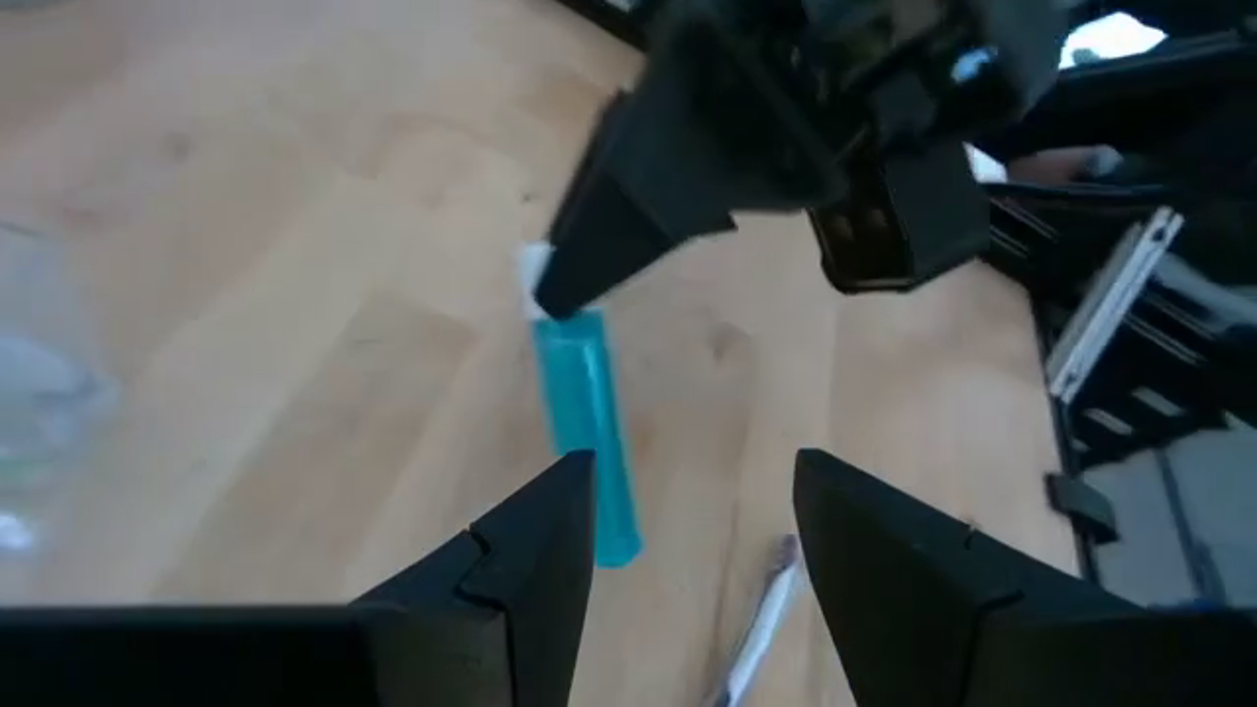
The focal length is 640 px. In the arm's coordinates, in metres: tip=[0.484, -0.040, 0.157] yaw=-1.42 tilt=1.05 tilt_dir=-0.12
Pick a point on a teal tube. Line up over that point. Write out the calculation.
Teal tube: pixel (574, 352)
Spot straight below the gripper: (480, 652)
Gap right in the image ≈ -0.010 m, ignoring height (the point only appears right of the landing spot because of the viewpoint)
Gap up in the image ≈ 0.050 m
Image right, in the arm's axes = (cos(yaw), sin(yaw)) = (cos(-1.42), sin(-1.42)) = (0.150, -0.989)
Image up, in the arm's axes = (-sin(yaw), cos(yaw)) = (0.989, 0.150)
Move = gap right × image right + gap up × image up = -0.010 × (0.150, -0.989) + 0.050 × (0.989, 0.150) = (0.048, 0.017) m
Goal = tip + move = (0.484, -0.040) + (0.048, 0.017) = (0.532, -0.023) m
Length of the move = √(0.048² + 0.017²) = 0.051 m
Lined up before the move (within 0.02 m)? 0.051 ≥ 0.02, so no
